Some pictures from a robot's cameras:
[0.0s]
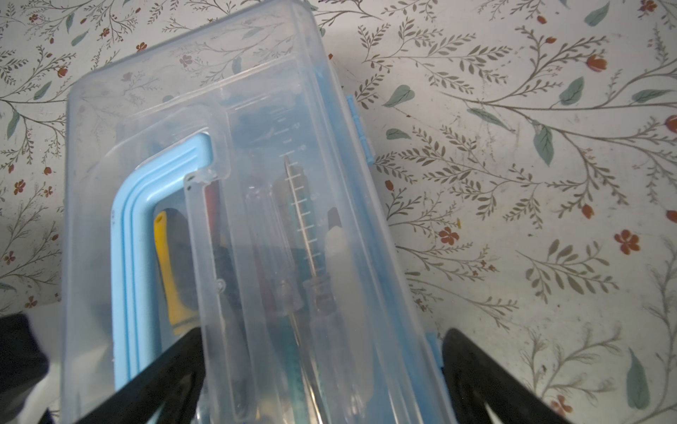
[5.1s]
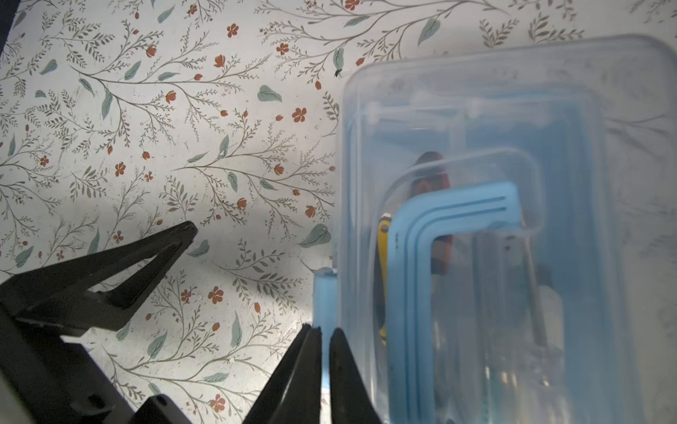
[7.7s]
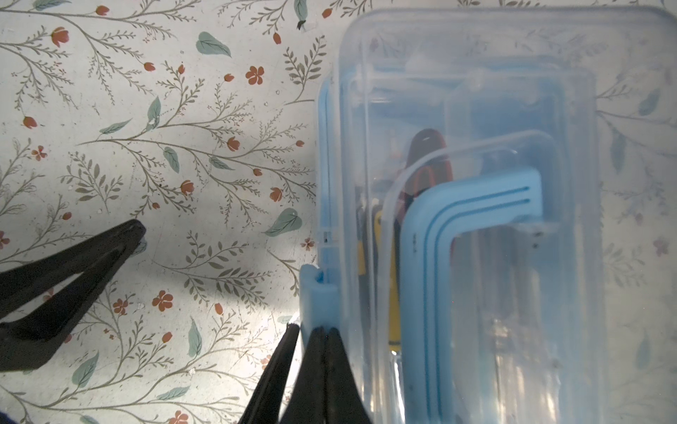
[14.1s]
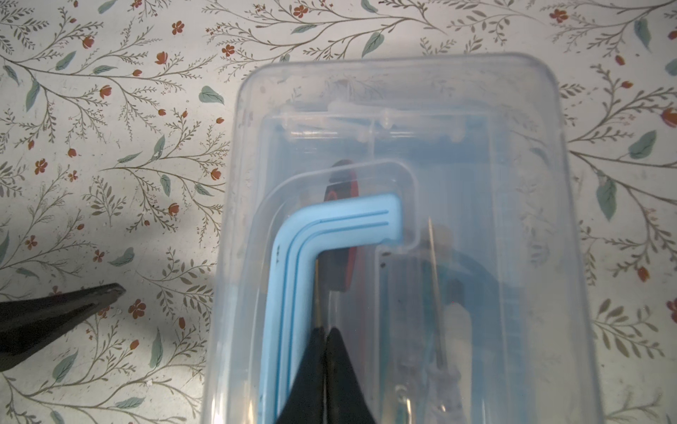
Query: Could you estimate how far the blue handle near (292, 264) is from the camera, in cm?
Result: Measured from the camera, the blue handle near (292, 264) is 9.6 cm away.
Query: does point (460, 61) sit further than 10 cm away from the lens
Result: yes
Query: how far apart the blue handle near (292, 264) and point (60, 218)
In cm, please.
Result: Straight-line distance, the blue handle near (292, 264) to point (60, 218): 31.2 cm.
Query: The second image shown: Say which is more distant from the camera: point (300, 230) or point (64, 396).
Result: From the camera's viewpoint, the farther of point (300, 230) and point (64, 396) is point (300, 230).
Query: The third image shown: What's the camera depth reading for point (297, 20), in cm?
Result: From the lens, point (297, 20) is about 21.3 cm away.
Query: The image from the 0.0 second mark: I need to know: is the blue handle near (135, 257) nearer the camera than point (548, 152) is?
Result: yes
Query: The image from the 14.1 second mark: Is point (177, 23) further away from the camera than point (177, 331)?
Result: yes
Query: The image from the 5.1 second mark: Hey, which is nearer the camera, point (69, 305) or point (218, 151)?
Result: Comparing point (69, 305) with point (218, 151), the nearer to the camera is point (69, 305).
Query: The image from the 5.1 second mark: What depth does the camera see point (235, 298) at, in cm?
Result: The distance from the camera to point (235, 298) is 24.6 cm.
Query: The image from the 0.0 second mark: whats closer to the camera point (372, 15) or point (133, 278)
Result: Depth-wise, of point (372, 15) and point (133, 278), the nearer is point (133, 278).
